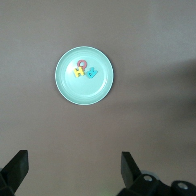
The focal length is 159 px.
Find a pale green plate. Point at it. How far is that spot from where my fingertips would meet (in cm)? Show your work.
Where the fingertips would meet: pixel (75, 159), depth ≈ 16.4 cm
Pale green plate: pixel (63, 88), depth ≈ 56.6 cm
Forward = object depth - fingertip depth = 56.6 - 16.4 = 40.2 cm
Right of the fingertips ≈ -6.5 cm
Down from the fingertips ≈ -10.4 cm
Total distance = sqrt(forward^2 + right^2 + down^2) = sqrt(40.2^2 + (-6.5)^2 + (-10.4)^2) = 42.0 cm
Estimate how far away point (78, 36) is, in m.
0.542
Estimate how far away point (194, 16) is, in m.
0.514
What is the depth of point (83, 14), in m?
0.528
